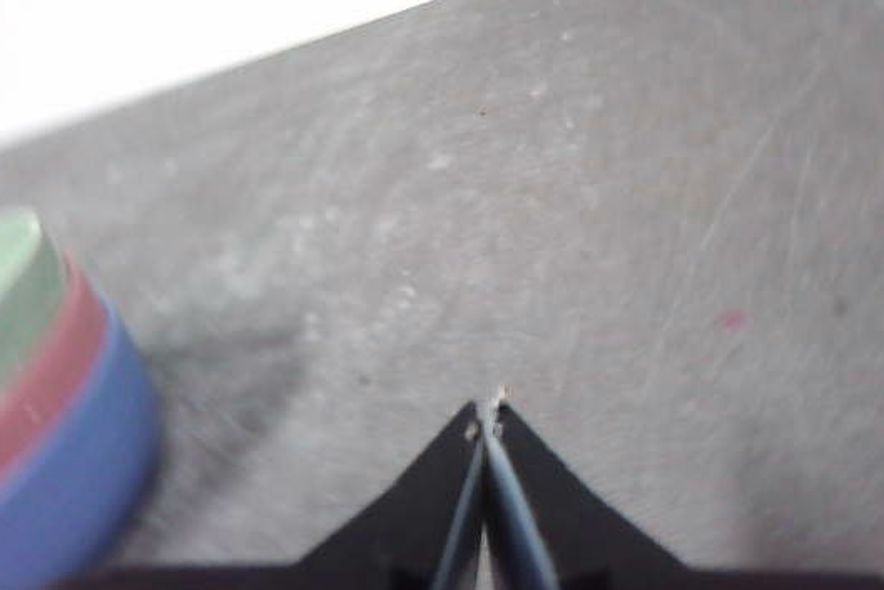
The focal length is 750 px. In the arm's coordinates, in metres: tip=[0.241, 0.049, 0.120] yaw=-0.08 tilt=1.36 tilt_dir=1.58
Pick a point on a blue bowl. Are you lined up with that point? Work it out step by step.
Blue bowl: pixel (47, 520)
Where the gripper would land if it went straight down: below the picture
Gap right in the picture ~ -0.180 m
Gap up in the picture ~ 0.069 m
Picture right, in the arm's axes = (cos(yaw), sin(yaw)) = (cos(-0.08), sin(-0.08)) = (0.997, -0.080)
Picture up, in the arm's axes = (-sin(yaw), cos(yaw)) = (0.080, 0.997)
Move = gap right * picture right + gap up * picture up = -0.180 * (0.997, -0.080) + 0.069 * (0.080, 0.997) = (-0.174, 0.083) m
Target = tip + move = (0.241, 0.049) + (-0.174, 0.083) = (0.067, 0.132) m
Distance to move = sqrt((-0.174)**2 + 0.083**2) = 0.193 m
Lined up (within 0.02 m)? 0.193 >= 0.02, so no
